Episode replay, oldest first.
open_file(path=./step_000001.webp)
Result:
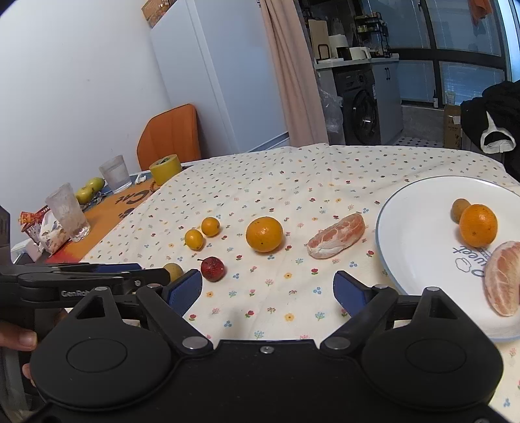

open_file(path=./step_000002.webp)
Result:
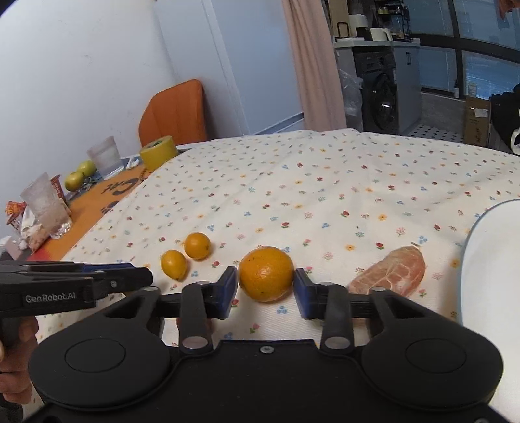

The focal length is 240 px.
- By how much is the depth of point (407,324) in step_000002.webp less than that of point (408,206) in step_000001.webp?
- 16.5 centimetres.
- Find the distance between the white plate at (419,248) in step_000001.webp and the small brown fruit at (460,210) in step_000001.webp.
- 6.9 centimetres.
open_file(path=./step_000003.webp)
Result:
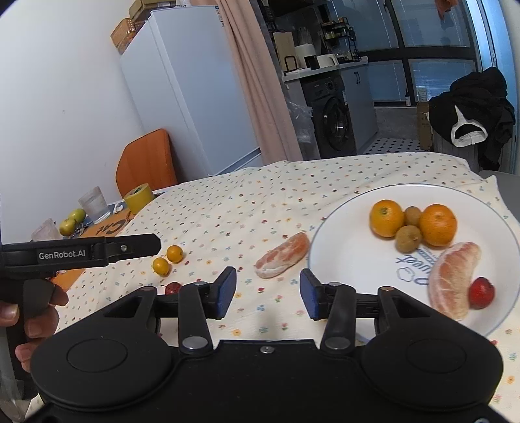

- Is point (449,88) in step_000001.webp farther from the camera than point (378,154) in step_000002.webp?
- Yep.
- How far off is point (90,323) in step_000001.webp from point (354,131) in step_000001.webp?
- 182.1 centimetres.
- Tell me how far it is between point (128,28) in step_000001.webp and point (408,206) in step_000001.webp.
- 161.1 centimetres.
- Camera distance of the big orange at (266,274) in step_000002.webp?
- 13.6 centimetres.
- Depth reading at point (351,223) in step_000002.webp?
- 20.9 centimetres.
